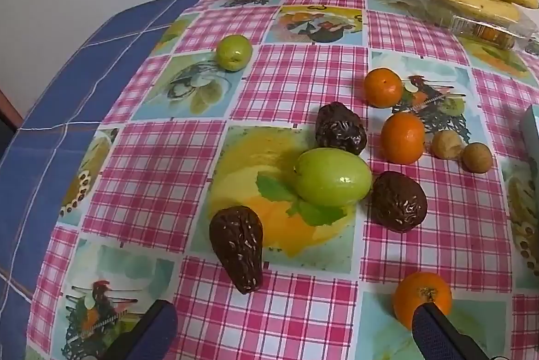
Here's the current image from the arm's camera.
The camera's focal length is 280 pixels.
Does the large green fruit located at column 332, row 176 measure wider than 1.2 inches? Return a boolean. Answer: true
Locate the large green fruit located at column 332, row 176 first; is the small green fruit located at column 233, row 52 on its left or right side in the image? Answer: left
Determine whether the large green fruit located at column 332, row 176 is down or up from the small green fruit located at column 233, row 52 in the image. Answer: down
